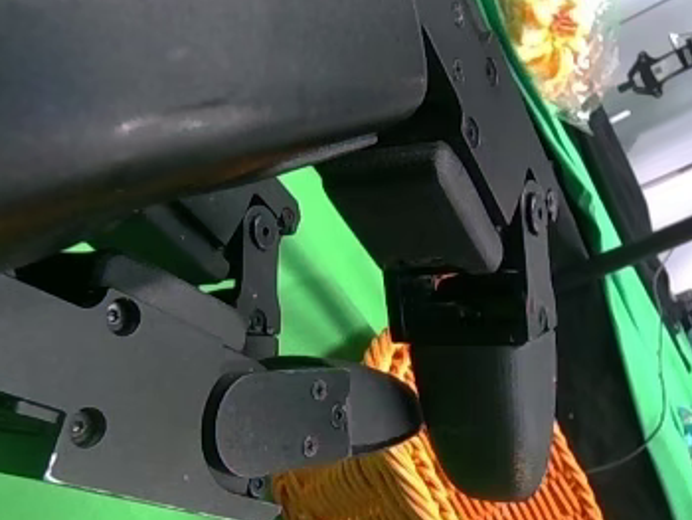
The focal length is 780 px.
The actual distance between the point at [376, 34] and the point at [469, 261] is close to 48 mm.
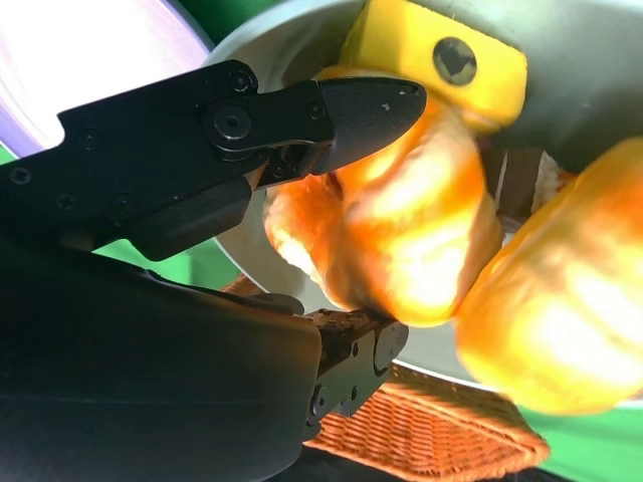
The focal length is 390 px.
The actual distance between the point at [475, 53] and the point at [97, 20] is close to 195 mm.
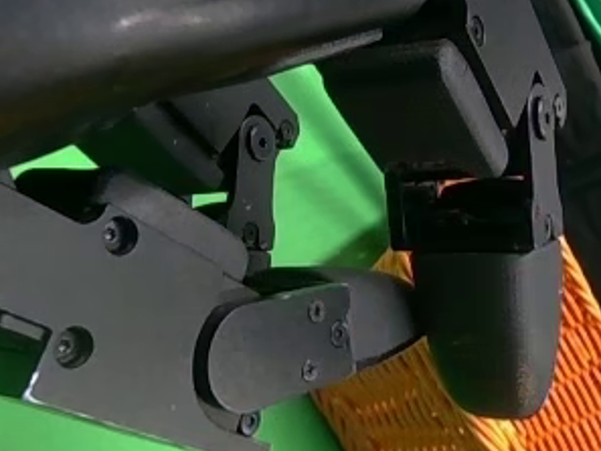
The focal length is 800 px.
The actual distance between the point at [521, 326] and the point at [559, 55] is close to 767 mm.
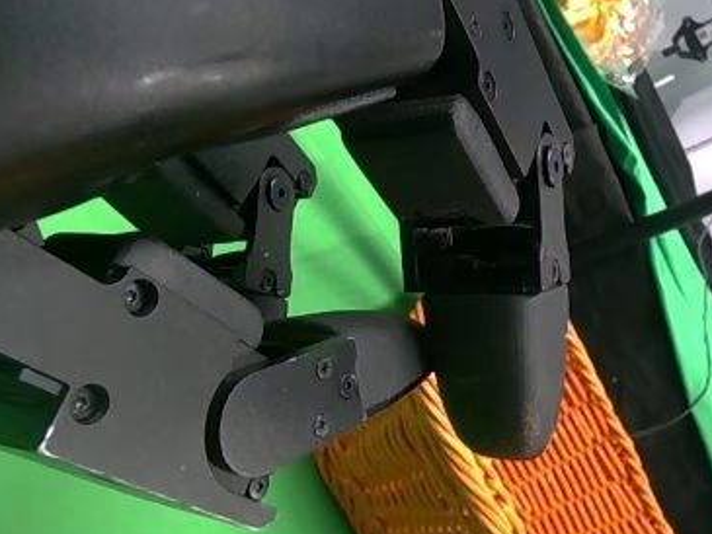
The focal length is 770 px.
The actual distance between the point at [369, 297] and the point at [162, 439] is close to 333 mm.
